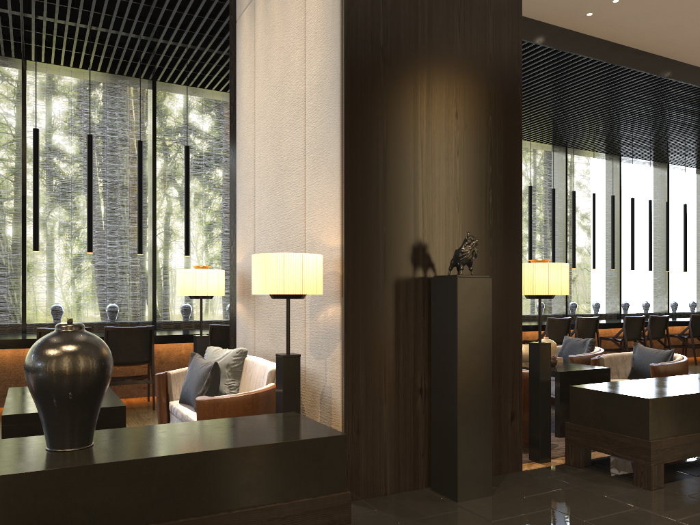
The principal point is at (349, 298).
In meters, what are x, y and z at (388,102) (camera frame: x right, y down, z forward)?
(0.21, -1.08, 3.35)

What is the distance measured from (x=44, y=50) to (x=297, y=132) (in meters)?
4.76

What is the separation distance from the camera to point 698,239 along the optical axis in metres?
13.4

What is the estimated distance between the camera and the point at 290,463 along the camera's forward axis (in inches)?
95.0

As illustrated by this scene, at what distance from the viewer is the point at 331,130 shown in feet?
11.2

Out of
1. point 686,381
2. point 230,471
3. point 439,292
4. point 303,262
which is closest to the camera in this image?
point 230,471

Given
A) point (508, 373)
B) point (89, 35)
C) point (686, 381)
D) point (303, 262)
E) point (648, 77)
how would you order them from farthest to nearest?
point (648, 77)
point (89, 35)
point (686, 381)
point (508, 373)
point (303, 262)

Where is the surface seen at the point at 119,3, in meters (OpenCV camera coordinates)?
(-2.40, -3.07, 6.31)

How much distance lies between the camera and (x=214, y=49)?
693 centimetres

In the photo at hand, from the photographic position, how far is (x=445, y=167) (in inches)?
139

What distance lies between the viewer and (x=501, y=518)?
2.98m

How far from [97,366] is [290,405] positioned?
115 centimetres

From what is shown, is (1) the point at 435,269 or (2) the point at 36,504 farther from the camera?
(1) the point at 435,269

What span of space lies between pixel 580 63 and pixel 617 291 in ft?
19.9

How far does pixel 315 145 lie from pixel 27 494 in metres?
2.40

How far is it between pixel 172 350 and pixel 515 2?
4950mm

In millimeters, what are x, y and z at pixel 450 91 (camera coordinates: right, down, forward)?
(587, -1210, 3549)

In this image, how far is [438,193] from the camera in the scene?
3.51m

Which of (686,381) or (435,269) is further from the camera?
(686,381)

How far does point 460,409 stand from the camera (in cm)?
322

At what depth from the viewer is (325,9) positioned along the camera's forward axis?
3.49m

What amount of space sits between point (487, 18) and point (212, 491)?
3.12 meters

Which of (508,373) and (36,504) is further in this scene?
(508,373)
